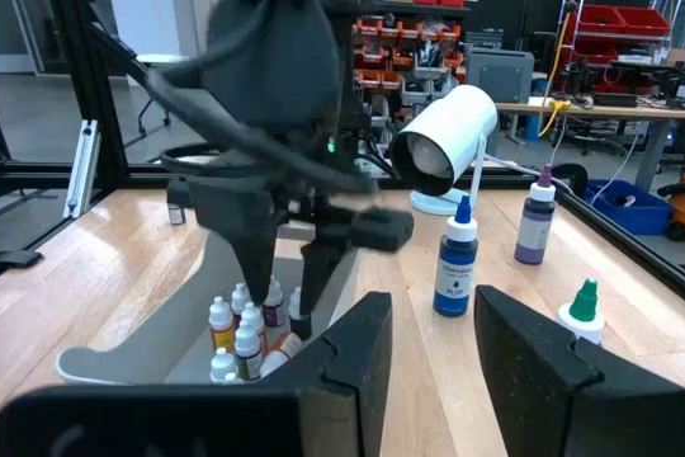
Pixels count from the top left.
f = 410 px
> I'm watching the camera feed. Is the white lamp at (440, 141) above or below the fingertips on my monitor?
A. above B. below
A. above
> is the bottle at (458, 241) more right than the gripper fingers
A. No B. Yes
B. Yes
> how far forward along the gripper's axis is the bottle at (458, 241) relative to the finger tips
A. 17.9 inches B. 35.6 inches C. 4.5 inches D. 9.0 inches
D. 9.0 inches
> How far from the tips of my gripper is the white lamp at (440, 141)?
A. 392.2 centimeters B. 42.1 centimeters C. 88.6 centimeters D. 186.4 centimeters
B. 42.1 centimeters
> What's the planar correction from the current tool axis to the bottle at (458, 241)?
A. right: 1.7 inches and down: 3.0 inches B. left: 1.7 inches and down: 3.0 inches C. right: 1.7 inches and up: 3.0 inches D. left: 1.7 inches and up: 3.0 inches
A. right: 1.7 inches and down: 3.0 inches
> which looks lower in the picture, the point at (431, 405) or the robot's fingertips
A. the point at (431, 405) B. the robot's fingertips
A. the point at (431, 405)
